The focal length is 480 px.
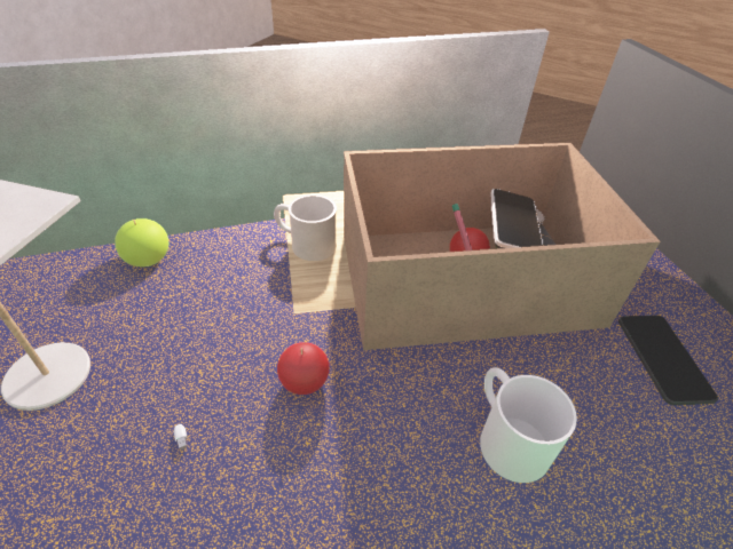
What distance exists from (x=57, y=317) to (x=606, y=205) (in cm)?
82.6

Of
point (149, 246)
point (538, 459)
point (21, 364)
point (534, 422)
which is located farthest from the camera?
point (149, 246)

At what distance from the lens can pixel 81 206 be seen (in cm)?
103.6

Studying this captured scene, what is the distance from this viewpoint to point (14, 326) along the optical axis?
56.5 cm

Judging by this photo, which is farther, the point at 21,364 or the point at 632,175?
the point at 632,175

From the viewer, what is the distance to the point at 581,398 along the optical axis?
643mm

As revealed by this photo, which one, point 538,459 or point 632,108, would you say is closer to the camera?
point 538,459

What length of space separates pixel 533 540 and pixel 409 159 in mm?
547

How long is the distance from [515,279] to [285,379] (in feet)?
1.05

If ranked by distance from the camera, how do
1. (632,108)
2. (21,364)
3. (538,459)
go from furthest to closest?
(632,108) → (21,364) → (538,459)

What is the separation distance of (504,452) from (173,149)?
86.6 centimetres

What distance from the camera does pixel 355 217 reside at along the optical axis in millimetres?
663

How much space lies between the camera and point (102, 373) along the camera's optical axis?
2.111 feet

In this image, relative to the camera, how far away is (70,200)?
0.52 metres

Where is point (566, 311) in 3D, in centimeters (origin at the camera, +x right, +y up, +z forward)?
(28.7, -5.3, 69.3)

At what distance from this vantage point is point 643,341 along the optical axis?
70.8cm

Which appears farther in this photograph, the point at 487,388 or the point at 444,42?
the point at 444,42

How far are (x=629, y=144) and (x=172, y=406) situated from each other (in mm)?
891

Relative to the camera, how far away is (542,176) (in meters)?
0.84

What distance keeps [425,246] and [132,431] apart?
1.743 ft

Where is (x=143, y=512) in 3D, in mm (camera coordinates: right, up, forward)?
(-240, -257, 518)

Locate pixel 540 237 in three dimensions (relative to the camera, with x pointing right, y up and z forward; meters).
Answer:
(0.259, 0.055, 0.718)

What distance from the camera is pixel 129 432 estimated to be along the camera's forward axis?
584 millimetres
